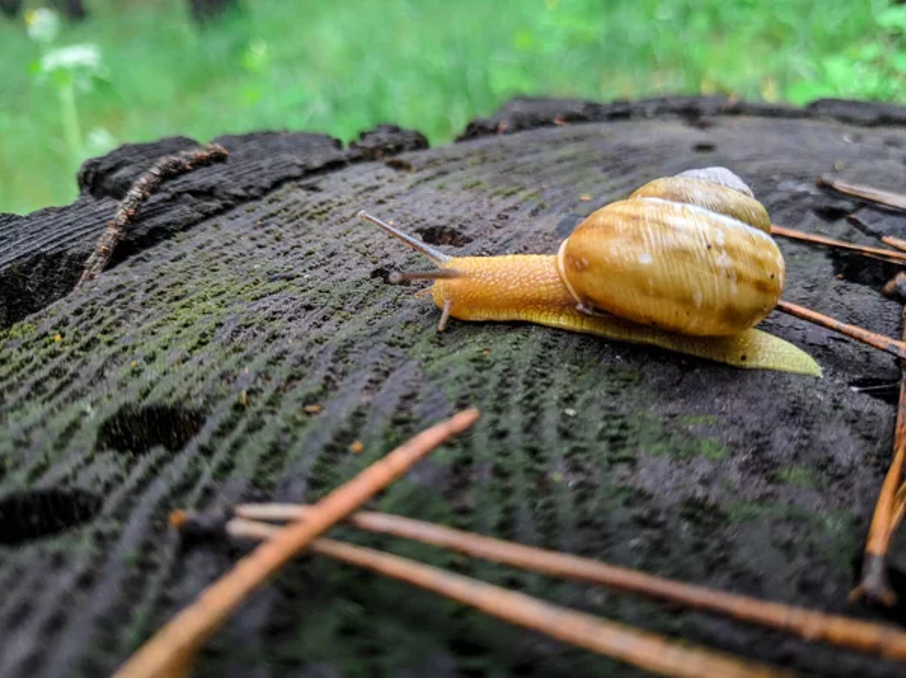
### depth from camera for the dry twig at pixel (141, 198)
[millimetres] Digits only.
87

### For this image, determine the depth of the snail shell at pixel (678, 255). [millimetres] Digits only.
74

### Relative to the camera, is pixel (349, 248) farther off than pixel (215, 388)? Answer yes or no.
Yes.

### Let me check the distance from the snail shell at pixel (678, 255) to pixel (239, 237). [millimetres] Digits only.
43

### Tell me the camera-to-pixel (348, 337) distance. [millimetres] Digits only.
73

